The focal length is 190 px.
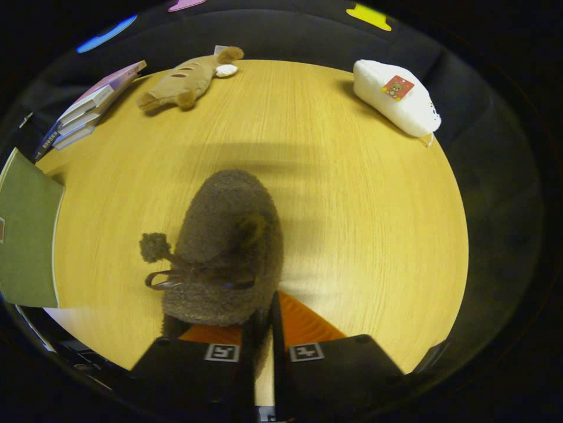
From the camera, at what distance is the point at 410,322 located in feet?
0.527

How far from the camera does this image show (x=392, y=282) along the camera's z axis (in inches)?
7.12

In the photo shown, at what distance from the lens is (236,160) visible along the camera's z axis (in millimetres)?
224

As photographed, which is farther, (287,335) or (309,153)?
(309,153)

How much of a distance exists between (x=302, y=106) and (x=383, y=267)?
29.5 cm

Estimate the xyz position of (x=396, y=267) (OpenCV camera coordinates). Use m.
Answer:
(0.136, 0.072, 0.187)

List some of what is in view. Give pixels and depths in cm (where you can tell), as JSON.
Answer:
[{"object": "fuzzy brown shoe", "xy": [227, 247]}, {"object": "wooden table", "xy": [353, 205], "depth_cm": 21.2}, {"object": "tan plush toy", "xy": [186, 82], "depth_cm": 22.3}, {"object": "green book", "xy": [27, 235]}, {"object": "white pouch", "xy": [395, 97], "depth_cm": 18.4}]

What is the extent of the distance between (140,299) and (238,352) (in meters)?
0.175

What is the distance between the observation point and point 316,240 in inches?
7.66

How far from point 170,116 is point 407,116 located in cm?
39.7

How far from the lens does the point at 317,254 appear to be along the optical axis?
189 mm

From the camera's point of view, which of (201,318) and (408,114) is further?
(408,114)

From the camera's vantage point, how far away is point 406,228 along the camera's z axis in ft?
0.673

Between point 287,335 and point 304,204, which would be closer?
point 287,335

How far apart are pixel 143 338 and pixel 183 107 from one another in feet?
1.289

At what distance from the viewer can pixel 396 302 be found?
17.1cm

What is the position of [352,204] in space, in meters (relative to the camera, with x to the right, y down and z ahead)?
(0.083, -0.010, 0.213)

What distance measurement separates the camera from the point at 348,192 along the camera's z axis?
218mm
